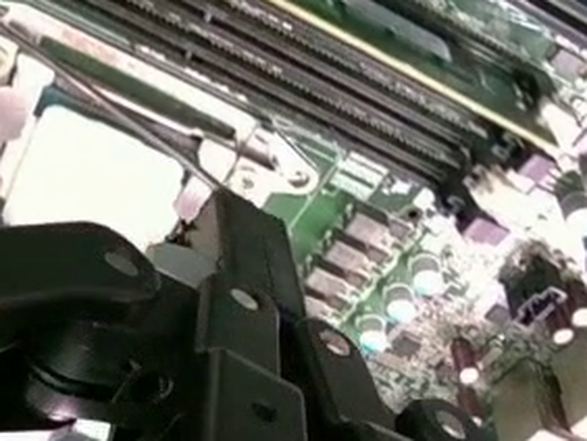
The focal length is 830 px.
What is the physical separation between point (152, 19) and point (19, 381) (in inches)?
4.36

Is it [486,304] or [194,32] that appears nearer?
[194,32]

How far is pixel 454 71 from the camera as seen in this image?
177 millimetres

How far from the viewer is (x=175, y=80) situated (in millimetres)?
204

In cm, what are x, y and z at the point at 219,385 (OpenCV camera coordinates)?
(-0.8, 1.9, 9.3)

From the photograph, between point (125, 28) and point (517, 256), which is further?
point (517, 256)

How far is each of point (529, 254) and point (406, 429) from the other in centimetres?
12.2

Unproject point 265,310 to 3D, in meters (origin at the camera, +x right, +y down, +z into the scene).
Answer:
(-0.004, 0.014, 0.124)

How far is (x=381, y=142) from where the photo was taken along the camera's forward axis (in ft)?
0.685

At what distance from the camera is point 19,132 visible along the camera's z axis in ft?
0.674

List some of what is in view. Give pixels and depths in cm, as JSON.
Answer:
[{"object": "cpu", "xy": [94, 173], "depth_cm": 21.2}]

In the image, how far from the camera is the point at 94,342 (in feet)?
0.348

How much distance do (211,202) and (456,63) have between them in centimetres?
6.2

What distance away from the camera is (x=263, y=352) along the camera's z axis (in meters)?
0.111

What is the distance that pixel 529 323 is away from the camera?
0.771 ft

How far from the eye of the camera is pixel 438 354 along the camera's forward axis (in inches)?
10.16

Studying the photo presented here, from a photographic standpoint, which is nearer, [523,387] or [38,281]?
[38,281]
